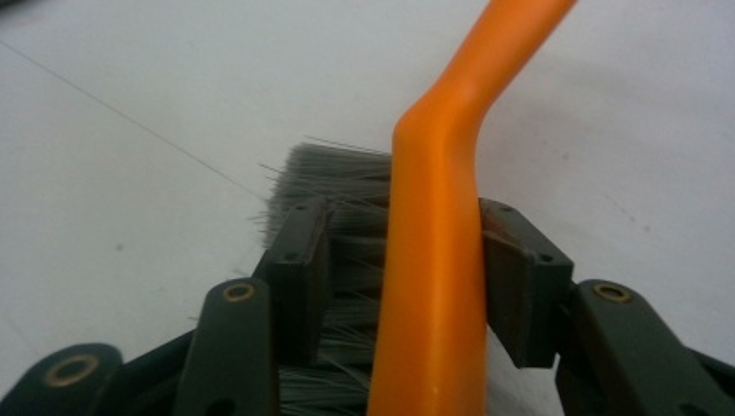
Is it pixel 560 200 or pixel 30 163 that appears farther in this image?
pixel 30 163

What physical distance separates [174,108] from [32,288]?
96mm

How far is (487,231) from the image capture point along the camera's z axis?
0.301ft

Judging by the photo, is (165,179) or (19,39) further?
(19,39)

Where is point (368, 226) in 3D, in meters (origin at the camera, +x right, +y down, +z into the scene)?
(0.000, 0.006, 0.125)

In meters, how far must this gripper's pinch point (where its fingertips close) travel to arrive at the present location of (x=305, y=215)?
0.031

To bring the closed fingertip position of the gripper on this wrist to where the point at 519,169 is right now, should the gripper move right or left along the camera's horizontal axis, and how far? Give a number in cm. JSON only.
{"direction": "right", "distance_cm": 4.8}

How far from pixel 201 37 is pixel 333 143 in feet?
0.362

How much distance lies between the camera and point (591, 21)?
166 millimetres

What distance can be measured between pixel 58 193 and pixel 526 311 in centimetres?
20.0

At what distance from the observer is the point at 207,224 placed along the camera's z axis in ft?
0.496

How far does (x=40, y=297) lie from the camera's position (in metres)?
0.148

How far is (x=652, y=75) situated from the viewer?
149 millimetres

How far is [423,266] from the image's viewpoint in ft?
0.271

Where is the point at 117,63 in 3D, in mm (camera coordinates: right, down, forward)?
(-139, -80, 208)

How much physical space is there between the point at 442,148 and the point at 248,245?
86mm

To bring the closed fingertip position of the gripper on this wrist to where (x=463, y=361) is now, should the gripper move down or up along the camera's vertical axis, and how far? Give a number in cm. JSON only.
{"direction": "down", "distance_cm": 2.5}

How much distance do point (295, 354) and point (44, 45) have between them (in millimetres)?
269

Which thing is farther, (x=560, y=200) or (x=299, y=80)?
(x=299, y=80)

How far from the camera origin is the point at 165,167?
16.8 centimetres

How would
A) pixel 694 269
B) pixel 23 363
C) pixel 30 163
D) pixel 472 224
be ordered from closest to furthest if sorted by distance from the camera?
pixel 472 224, pixel 694 269, pixel 23 363, pixel 30 163

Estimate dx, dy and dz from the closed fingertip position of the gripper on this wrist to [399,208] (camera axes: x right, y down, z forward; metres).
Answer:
(-0.001, -0.006, -0.021)

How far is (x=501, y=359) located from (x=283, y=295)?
3.04 inches

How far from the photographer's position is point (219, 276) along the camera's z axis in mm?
140

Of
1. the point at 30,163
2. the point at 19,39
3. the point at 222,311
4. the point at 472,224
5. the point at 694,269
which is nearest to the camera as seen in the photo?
the point at 222,311

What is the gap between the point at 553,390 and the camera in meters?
0.110

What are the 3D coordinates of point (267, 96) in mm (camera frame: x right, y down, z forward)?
(-47, -53, 178)
